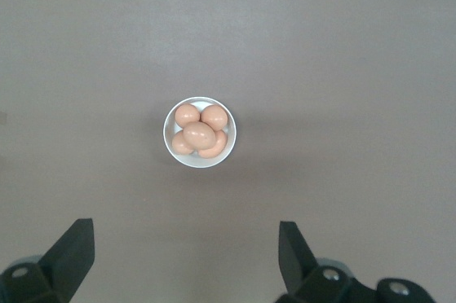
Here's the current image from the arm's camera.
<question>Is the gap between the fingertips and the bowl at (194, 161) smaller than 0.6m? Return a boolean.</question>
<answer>True</answer>
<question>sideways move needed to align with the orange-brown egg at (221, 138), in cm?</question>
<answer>Approximately 3.3cm to the right.</answer>
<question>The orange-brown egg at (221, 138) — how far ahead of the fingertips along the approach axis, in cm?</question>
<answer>35.6cm.</answer>
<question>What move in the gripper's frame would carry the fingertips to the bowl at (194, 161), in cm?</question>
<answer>You'd move 1.2cm to the left, 6.1cm down and 36.1cm forward.</answer>
